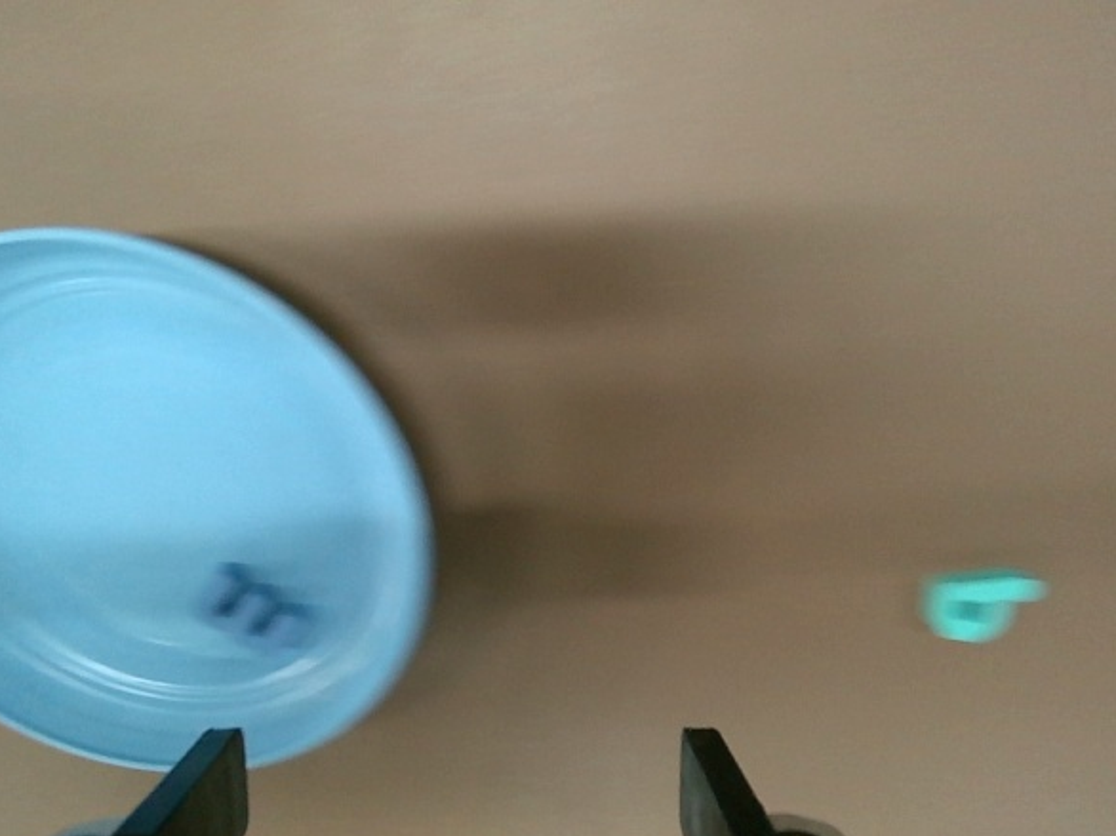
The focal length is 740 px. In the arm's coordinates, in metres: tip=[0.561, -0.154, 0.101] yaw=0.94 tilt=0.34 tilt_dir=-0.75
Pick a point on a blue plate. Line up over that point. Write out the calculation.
Blue plate: at (69, 438)
Going straight down, the gripper lands at: (494, 520)
Error right in the image ≈ -0.142 m
Error up in the image ≈ 0.032 m
Image right, in the arm's axes = (cos(yaw), sin(yaw)) = (cos(0.94), sin(0.94)) = (0.590, 0.808)
Image up, in the arm's axes = (-sin(yaw), cos(yaw)) = (-0.808, 0.590)
Move = error right × image right + error up × image up = -0.142 × (0.590, 0.808) + 0.032 × (-0.808, 0.590) = (-0.110, -0.096) m
Goal = tip + move = (0.561, -0.154) + (-0.110, -0.096) = (0.451, -0.250) m
Distance to move = √((-0.110)² + (-0.096)²) = 0.146 m
Lined up before the move (within 0.02 m)? 0.146 ≥ 0.02, so no
